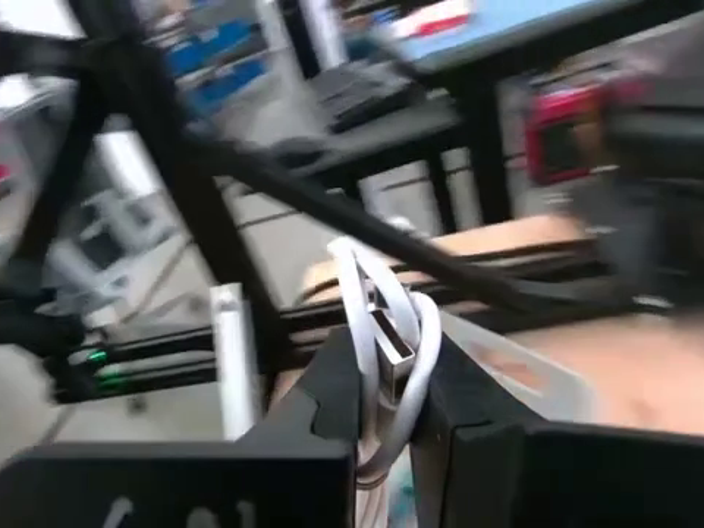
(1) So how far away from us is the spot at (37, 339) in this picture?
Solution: roughly 44.6 centimeters
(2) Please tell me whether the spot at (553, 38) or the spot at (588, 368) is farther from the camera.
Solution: the spot at (553, 38)
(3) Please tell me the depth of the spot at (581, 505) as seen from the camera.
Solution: roughly 3.7 centimeters
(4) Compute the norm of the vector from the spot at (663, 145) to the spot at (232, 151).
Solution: roughly 29.3 centimeters
